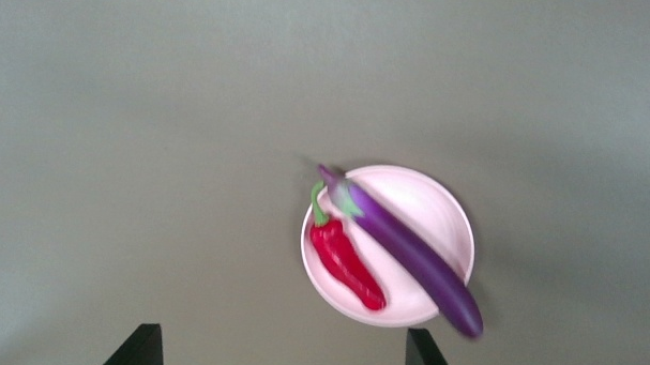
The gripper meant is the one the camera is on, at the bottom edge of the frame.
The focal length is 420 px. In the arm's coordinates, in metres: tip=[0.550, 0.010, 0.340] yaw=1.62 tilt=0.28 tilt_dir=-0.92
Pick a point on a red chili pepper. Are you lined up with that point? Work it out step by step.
Red chili pepper: at (334, 248)
Spot straight below the gripper: (368, 179)
Offset right in the image ≈ -0.037 m
Offset up in the image ≈ -0.078 m
Image right, in the arm's axes = (cos(yaw), sin(yaw)) = (cos(1.62), sin(1.62)) = (-0.049, 0.999)
Image up, in the arm's axes = (-sin(yaw), cos(yaw)) = (-0.999, -0.049)
Move = offset right * image right + offset up * image up = -0.037 * (-0.049, 0.999) + (-0.078) * (-0.999, -0.049) = (0.080, -0.033) m
Goal = tip + move = (0.550, 0.010) + (0.080, -0.033) = (0.630, -0.023) m
Length of the move = sqrt(0.080^2 + (-0.033)^2) = 0.087 m
Lined up (within 0.02 m)? 0.087 >= 0.02, so no
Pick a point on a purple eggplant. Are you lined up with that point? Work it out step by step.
Purple eggplant: at (408, 248)
Spot straight below the gripper: (368, 179)
Offset right in the image ≈ 0.047 m
Offset up in the image ≈ -0.064 m
Image right, in the arm's axes = (cos(yaw), sin(yaw)) = (cos(1.62), sin(1.62)) = (-0.049, 0.999)
Image up, in the arm's axes = (-sin(yaw), cos(yaw)) = (-0.999, -0.049)
Move = offset right * image right + offset up * image up = 0.047 * (-0.049, 0.999) + (-0.064) * (-0.999, -0.049) = (0.062, 0.050) m
Goal = tip + move = (0.550, 0.010) + (0.062, 0.050) = (0.612, 0.060) m
Length of the move = sqrt(0.062^2 + 0.050^2) = 0.080 m
Lined up (within 0.02 m)? 0.080 >= 0.02, so no
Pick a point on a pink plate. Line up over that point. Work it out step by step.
Pink plate: at (406, 191)
Spot straight below the gripper: (368, 179)
Offset right in the image ≈ 0.042 m
Offset up in the image ≈ -0.014 m
Image right, in the arm's axes = (cos(yaw), sin(yaw)) = (cos(1.62), sin(1.62)) = (-0.049, 0.999)
Image up, in the arm's axes = (-sin(yaw), cos(yaw)) = (-0.999, -0.049)
Move = offset right * image right + offset up * image up = 0.042 * (-0.049, 0.999) + (-0.014) * (-0.999, -0.049) = (0.012, 0.043) m
Goal = tip + move = (0.550, 0.010) + (0.012, 0.043) = (0.562, 0.053) m
Length of the move = sqrt(0.012^2 + 0.043^2) = 0.045 m
Lined up before the move (within 0.02 m)? 0.045 >= 0.02, so no
